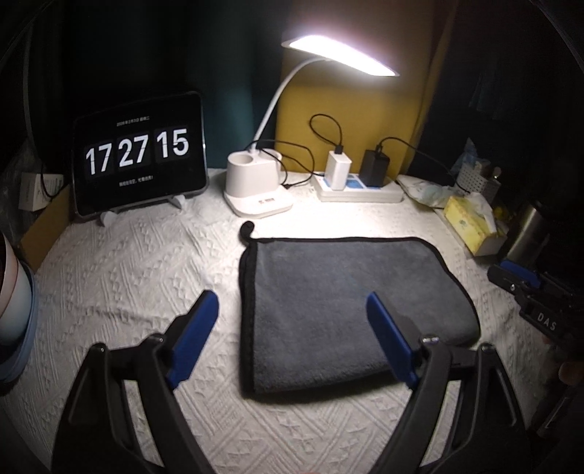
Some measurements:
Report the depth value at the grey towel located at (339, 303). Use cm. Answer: That's 23.7 cm.
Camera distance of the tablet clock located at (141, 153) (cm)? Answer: The camera is 29.4 cm from the tablet clock located at (141, 153).
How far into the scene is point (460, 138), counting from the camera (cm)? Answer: Looks like 45.2 cm.
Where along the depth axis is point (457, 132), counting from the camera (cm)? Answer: That's 44.9 cm.
